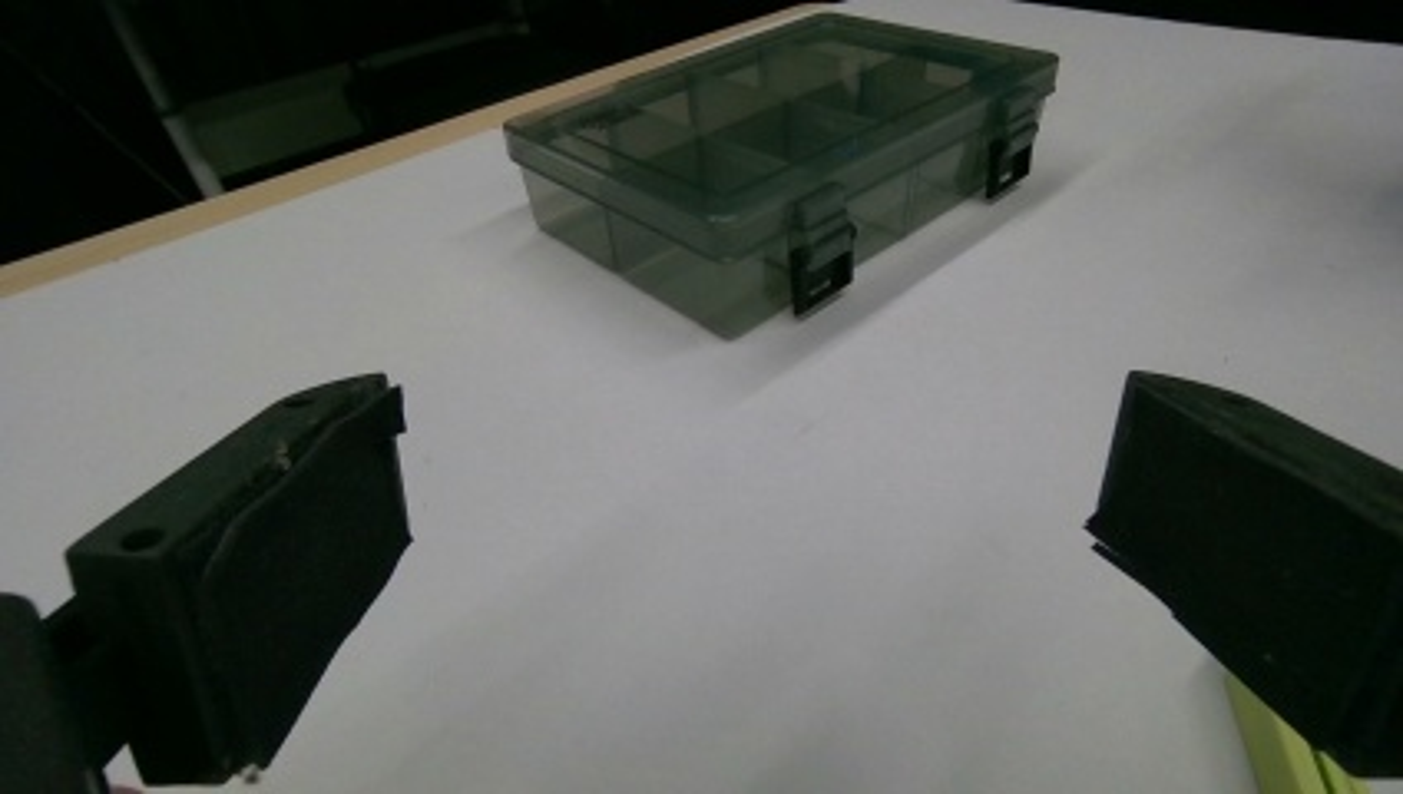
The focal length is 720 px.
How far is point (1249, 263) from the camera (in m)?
0.263
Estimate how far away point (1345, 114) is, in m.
0.352
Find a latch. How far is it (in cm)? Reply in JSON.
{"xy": [822, 226], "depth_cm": 23.8}
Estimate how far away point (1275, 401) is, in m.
0.208
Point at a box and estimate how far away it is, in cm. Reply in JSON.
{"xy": [746, 153], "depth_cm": 26.5}
